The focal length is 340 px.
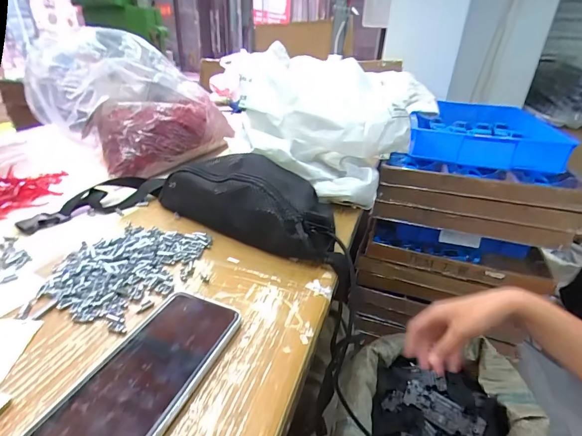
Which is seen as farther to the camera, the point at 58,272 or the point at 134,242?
the point at 134,242

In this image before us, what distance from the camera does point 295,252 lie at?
41.2 centimetres

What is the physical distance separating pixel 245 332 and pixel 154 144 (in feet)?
1.34

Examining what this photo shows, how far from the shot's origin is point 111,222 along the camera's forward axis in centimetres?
47.4

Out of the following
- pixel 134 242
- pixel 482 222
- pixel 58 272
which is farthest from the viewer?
pixel 482 222

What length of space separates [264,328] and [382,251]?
672mm

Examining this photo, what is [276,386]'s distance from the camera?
0.27 metres

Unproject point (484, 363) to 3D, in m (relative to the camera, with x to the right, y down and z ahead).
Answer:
(0.368, 0.276, 0.640)

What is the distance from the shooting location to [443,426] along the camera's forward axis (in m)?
0.57

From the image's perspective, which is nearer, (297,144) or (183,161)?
(297,144)

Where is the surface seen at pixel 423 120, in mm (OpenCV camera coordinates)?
(422, -313, 1076)

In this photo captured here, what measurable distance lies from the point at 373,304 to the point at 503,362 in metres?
0.39

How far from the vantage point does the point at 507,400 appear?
57.8cm

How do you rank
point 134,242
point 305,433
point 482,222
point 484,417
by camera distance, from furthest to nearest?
point 482,222
point 305,433
point 484,417
point 134,242

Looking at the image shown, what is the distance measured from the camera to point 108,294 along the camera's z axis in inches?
13.42

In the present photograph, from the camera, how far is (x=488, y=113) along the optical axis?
1.24 meters

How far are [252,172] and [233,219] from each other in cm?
6.7

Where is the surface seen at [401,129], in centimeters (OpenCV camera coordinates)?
(19.3, -15.5, 58.7)

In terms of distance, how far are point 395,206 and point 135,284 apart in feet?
2.23

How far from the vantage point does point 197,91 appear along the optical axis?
2.124ft

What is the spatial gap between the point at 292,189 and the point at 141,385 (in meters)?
0.29

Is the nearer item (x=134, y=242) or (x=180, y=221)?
(x=134, y=242)

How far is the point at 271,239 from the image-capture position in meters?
0.41
